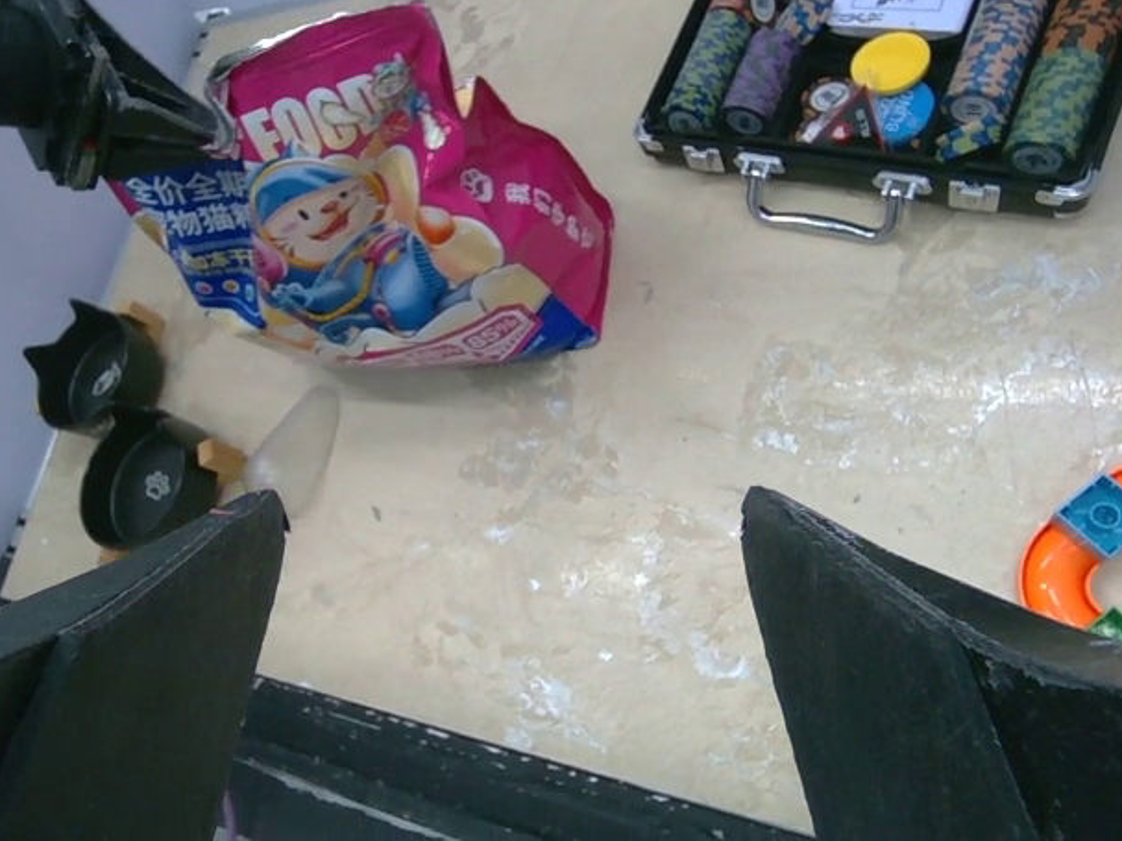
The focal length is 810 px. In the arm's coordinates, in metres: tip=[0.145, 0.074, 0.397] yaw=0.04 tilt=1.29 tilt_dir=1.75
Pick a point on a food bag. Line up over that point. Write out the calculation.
Food bag: pixel (392, 231)
Spot straight below the gripper: (804, 713)
Error right in the picture ≈ -0.173 m
Error up in the picture ≈ 0.270 m
Picture right, in the arm's axes = (cos(yaw), sin(yaw)) = (cos(0.04), sin(0.04)) = (0.999, 0.040)
Picture up, in the arm's axes = (-sin(yaw), cos(yaw)) = (-0.040, 0.999)
Move = error right × picture right + error up × picture up = -0.173 × (0.999, 0.040) + 0.270 × (-0.040, 0.999) = (-0.184, 0.263) m
New position = tip + move = (0.145, 0.074) + (-0.184, 0.263) = (-0.039, 0.337) m
Length of the move = √((-0.184)² + 0.263²) = 0.321 m
Lined up before moving (within 0.02 m)? 0.321 ≥ 0.02, so no
